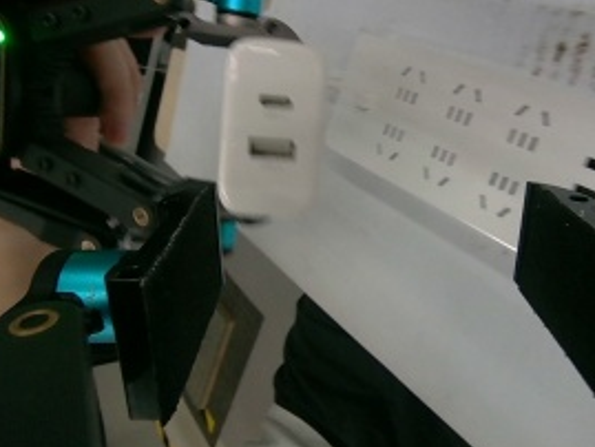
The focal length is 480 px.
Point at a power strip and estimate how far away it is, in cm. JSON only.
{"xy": [503, 140], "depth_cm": 26.5}
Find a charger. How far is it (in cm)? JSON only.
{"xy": [268, 129], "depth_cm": 14.9}
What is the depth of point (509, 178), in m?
0.26
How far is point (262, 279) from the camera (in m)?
1.42
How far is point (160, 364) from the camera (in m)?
0.07
